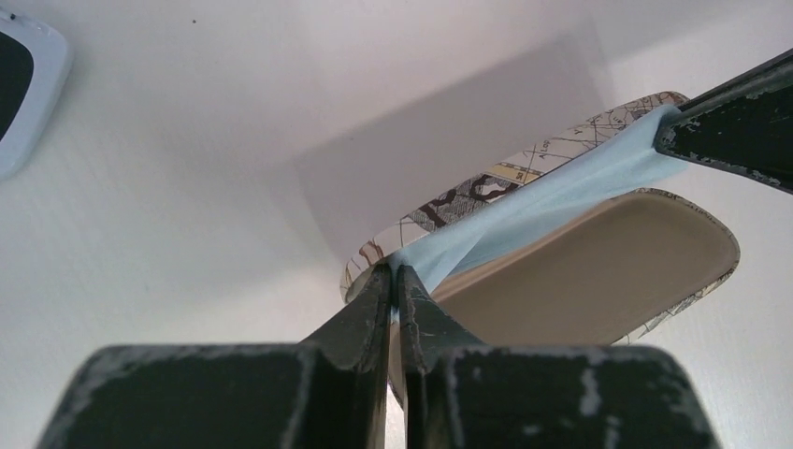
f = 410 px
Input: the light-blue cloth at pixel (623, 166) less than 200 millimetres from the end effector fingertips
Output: Yes.
